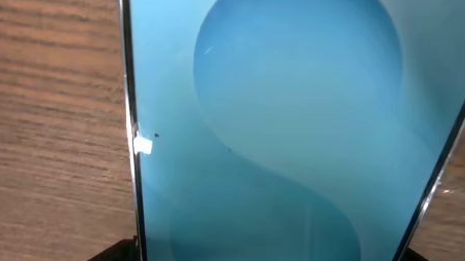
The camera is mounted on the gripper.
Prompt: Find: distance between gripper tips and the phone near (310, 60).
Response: 5.9 cm.

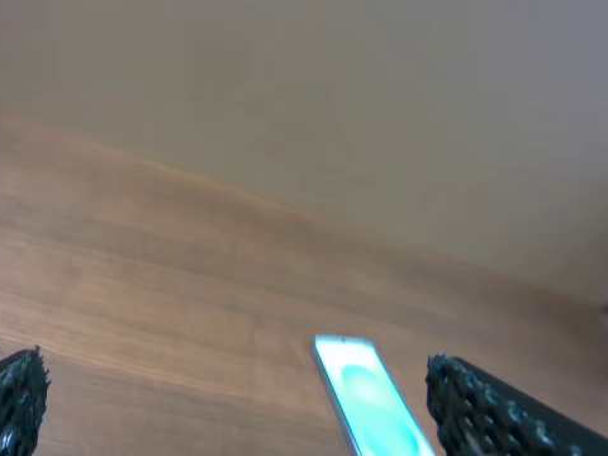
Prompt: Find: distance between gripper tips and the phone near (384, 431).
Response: 27.8 cm.

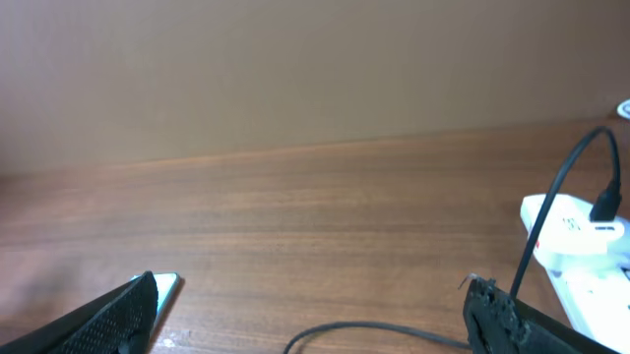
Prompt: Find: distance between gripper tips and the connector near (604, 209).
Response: 28.2 cm.

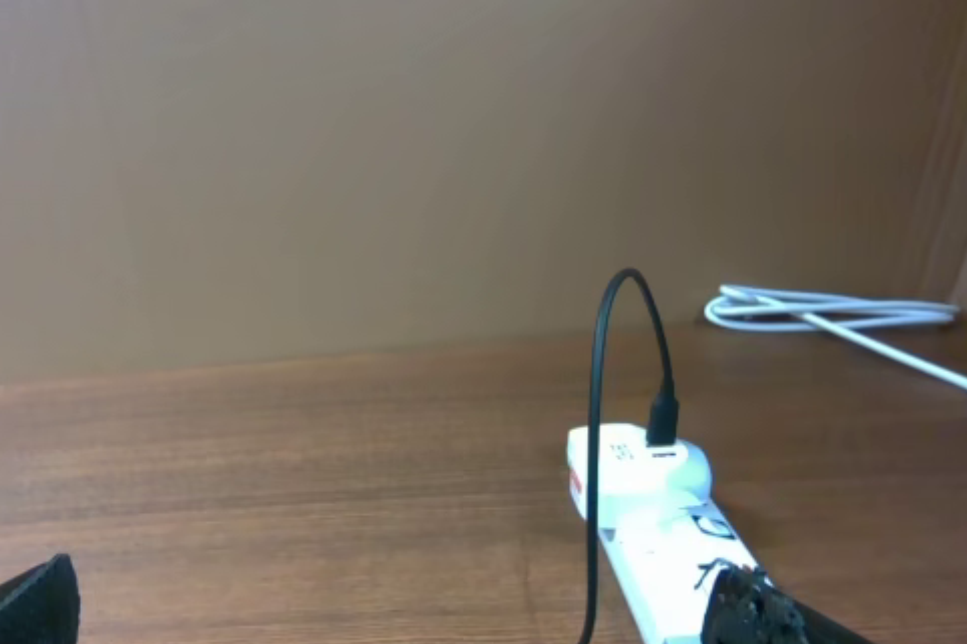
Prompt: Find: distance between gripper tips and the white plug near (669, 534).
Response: 28.2 cm.

